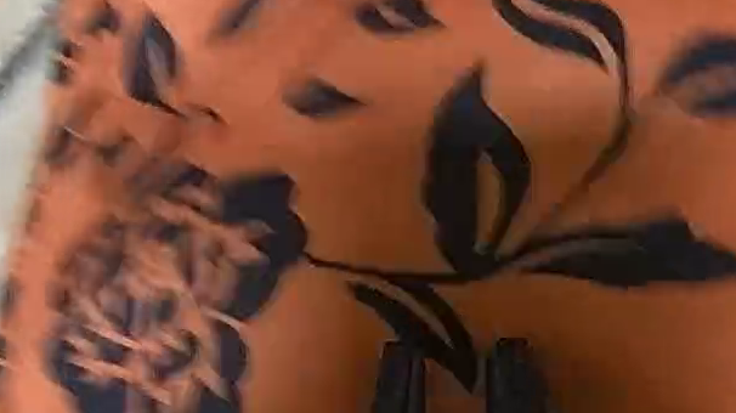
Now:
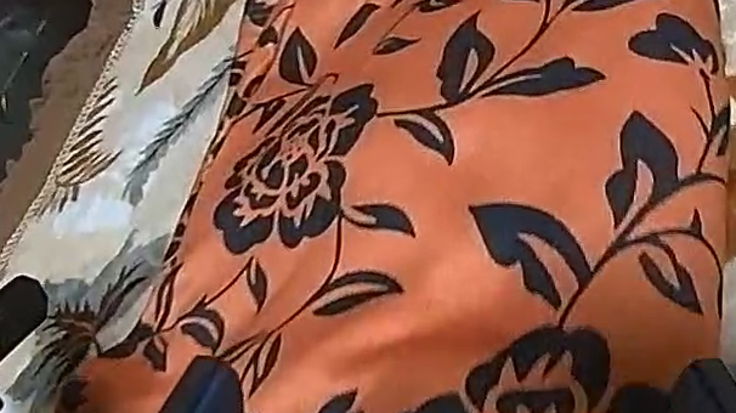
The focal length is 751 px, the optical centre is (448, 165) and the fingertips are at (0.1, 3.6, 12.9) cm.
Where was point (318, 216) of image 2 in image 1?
out of view
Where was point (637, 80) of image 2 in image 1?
out of view
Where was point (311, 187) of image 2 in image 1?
[185, 359]
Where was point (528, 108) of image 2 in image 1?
[613, 314]
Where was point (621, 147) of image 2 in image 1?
out of view
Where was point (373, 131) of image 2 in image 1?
[302, 292]
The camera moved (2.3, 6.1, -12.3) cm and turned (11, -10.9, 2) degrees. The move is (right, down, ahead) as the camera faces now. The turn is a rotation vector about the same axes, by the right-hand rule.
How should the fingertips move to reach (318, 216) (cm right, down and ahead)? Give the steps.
Match in image 1: out of view, so can't triangulate
Depth by eye ~ 25.5 cm
Right of the camera = (x - centre x) * depth / focal length = (318 - 448) * 25.5 / 751 = -4.4 cm
Down from the camera = (y - centre y) * depth / focal length = (216 - 165) * 25.5 / 751 = 1.7 cm
Offset = (right, down, depth) - fingertips = (-4.4, 1.7, 25.5) - (0.1, 3.6, 12.9) = (-4.5, -1.9, 12.6) cm
Between the fingers? no
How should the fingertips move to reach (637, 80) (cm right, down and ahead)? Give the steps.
Match in image 1: out of view, so can't triangulate
Depth by eye ~ 21.1 cm
Right of the camera = (x - centre x) * depth / focal length = (637 - 448) * 21.1 / 751 = 5.3 cm
Down from the camera = (y - centre y) * depth / focal length = (80 - 165) * 21.1 / 751 = -2.4 cm
Offset = (right, down, depth) - fingertips = (5.3, -2.4, 21.1) - (0.1, 3.6, 12.9) = (5.2, -6.0, 8.2) cm
Between the fingers? no
